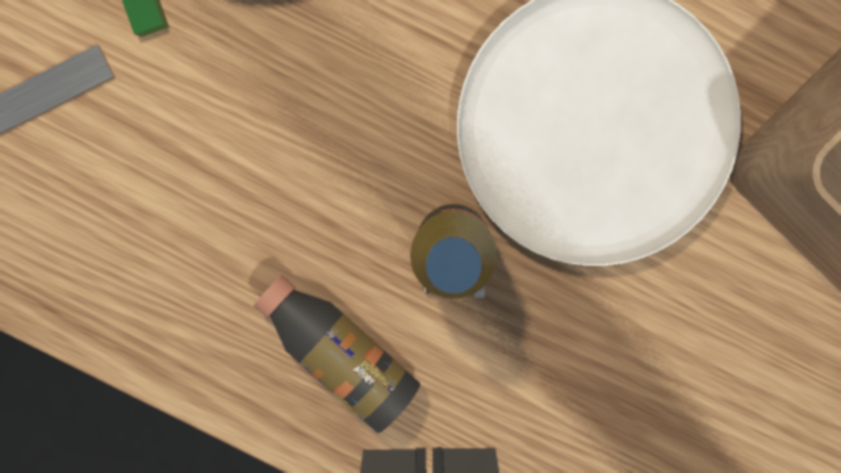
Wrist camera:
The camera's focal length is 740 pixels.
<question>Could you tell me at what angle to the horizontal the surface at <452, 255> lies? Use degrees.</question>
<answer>0</answer>
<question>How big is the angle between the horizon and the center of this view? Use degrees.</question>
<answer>84</answer>
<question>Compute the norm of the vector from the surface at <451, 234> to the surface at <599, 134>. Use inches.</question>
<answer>7</answer>
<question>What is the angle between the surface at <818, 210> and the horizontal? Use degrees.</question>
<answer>90</answer>
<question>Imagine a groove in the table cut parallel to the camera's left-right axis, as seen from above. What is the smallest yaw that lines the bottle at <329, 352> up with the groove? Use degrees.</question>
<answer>42</answer>
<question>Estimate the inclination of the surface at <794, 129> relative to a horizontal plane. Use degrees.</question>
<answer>90</answer>
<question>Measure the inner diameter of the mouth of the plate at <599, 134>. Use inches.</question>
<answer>8</answer>
